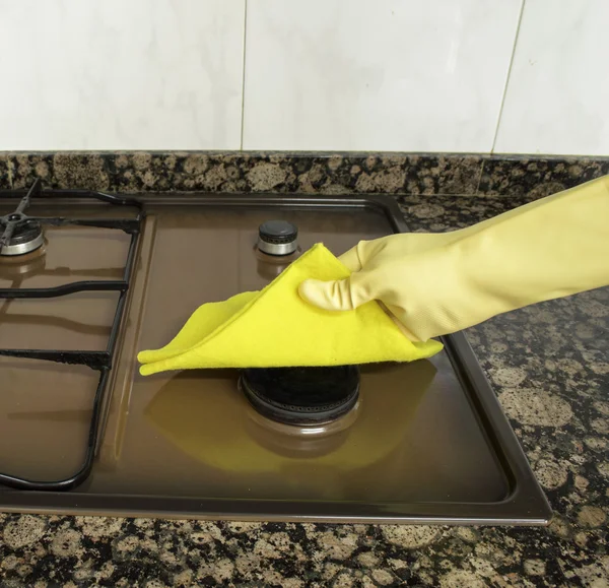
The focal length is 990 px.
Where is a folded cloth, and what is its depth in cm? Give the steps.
Location: (284, 329)
Edges: (138, 356), (436, 341)
Size in pixels = √((436 − 138)² + (356 − 341)²) = 298 px
True size ≈ 22.5 cm
Distance = focal length × true size / size in pixels = 990 × 22.5 / 298 = 74.7 cm
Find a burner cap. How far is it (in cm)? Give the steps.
Location: (301, 393)
Edges: (244, 392), (358, 393)
Size in pixels = √((358 − 244)² + (393 − 392)²) = 114 px
True size ≈ 8.7 cm
Distance = focal length × true size / size in pixels = 990 × 8.7 / 114 = 75.6 cm
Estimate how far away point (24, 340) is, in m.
0.827
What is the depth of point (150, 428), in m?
0.745
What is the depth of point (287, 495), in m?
0.697
